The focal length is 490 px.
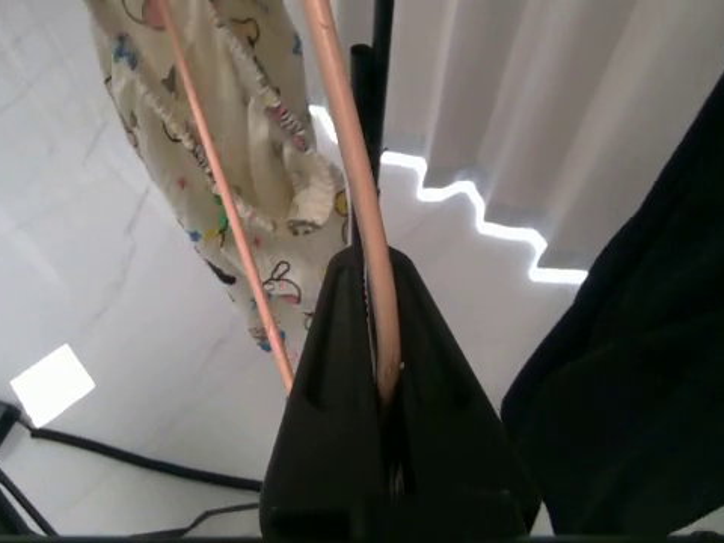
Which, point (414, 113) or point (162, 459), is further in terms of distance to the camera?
point (414, 113)

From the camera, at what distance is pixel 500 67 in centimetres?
115.4

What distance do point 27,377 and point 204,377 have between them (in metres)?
0.419

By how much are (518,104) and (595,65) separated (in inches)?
7.80

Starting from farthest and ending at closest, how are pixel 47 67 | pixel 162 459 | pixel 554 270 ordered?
pixel 47 67 → pixel 554 270 → pixel 162 459

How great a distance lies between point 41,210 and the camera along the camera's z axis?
1346 millimetres

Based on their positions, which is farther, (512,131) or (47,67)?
(47,67)

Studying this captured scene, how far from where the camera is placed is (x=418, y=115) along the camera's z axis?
1397 mm

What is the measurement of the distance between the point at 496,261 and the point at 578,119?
15.21 inches

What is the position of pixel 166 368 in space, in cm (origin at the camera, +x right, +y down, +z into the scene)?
(-46.0, 22.9, 111.0)

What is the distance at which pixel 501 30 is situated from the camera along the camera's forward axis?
42.84 inches

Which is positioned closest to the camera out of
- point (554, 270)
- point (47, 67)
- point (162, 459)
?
point (162, 459)

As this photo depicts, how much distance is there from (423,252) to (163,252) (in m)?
0.705

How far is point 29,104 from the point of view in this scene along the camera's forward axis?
1.600 m

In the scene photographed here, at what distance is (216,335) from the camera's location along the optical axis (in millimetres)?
1172

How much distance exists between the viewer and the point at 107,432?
102.2 cm

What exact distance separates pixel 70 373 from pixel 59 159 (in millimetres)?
753

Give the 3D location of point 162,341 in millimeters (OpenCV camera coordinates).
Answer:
(-485, 170, 1145)

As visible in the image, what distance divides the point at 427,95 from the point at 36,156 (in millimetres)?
1227

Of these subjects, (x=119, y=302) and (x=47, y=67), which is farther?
(x=47, y=67)

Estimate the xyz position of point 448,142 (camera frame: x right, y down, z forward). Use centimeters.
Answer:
(23.5, -35.4, 135.7)

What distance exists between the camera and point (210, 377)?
1.107m

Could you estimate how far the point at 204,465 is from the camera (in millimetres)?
1000
